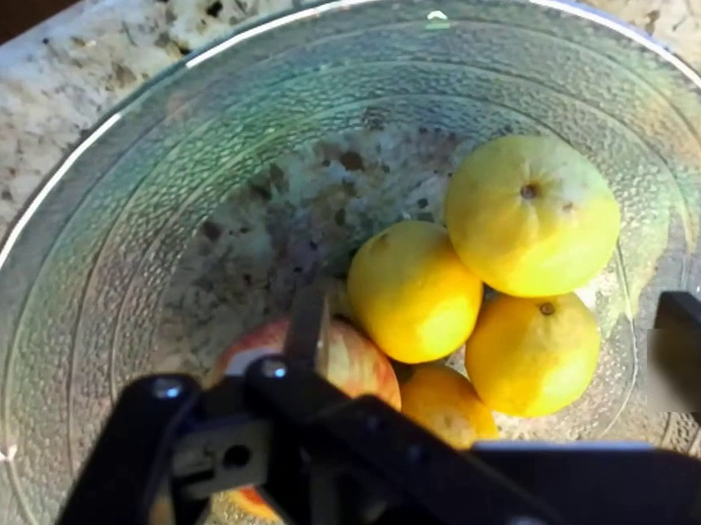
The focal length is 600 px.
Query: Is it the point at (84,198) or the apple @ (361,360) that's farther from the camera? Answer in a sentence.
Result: Measured from the camera, the farther of the point at (84,198) and the apple @ (361,360) is the apple @ (361,360).
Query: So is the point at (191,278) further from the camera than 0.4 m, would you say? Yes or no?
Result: no
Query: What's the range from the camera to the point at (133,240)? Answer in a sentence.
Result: The point at (133,240) appears at a camera distance of 21.5 cm.
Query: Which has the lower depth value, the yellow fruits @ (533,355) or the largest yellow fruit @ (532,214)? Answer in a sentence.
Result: The nearer to the camera, of the yellow fruits @ (533,355) and the largest yellow fruit @ (532,214), is the largest yellow fruit.
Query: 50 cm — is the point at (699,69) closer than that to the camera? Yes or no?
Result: yes
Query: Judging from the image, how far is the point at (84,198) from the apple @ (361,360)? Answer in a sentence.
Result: A string stretched from the point at (84,198) to the apple @ (361,360) would measure 11.5 cm.
